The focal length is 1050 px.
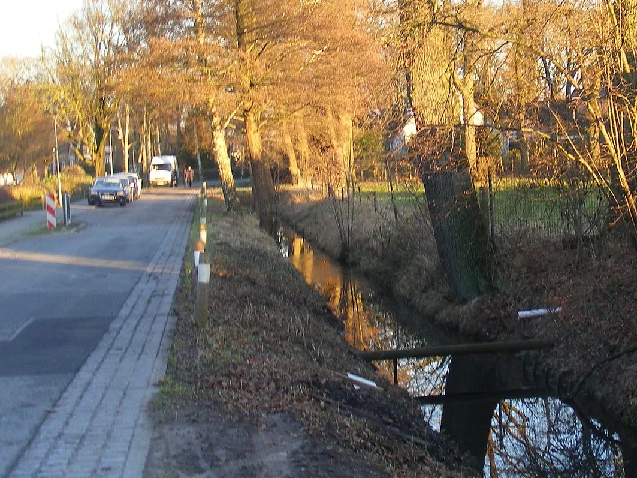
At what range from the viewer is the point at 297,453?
706 cm

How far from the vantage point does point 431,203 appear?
51.8ft

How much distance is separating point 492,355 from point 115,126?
2682 inches

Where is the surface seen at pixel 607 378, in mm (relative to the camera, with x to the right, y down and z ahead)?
(3200, 1544, 11450)

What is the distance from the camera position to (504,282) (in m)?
15.8

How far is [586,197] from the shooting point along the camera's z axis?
14258 millimetres

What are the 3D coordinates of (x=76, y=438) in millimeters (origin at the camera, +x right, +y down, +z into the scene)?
(-1674, 1385, 7586)

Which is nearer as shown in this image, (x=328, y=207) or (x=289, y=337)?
(x=289, y=337)

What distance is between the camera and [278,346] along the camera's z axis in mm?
11258

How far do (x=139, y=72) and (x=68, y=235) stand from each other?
5.35 metres

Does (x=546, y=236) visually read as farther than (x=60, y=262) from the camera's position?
No

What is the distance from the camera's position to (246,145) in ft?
116

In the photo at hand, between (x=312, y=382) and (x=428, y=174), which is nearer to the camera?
(x=312, y=382)

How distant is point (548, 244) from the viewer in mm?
15556

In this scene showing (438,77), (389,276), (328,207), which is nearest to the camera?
(438,77)

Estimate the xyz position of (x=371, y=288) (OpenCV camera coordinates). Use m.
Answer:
(1.10, 1.02, 21.92)

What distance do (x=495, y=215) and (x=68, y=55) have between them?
171 feet

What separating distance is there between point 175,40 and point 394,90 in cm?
1701

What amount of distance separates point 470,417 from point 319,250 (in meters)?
19.0

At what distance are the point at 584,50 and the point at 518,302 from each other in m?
4.20

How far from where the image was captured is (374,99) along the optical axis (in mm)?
18213

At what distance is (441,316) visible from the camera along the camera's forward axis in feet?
54.4

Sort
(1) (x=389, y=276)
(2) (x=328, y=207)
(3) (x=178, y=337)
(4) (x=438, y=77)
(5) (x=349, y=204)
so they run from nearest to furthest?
(3) (x=178, y=337) < (4) (x=438, y=77) < (1) (x=389, y=276) < (5) (x=349, y=204) < (2) (x=328, y=207)
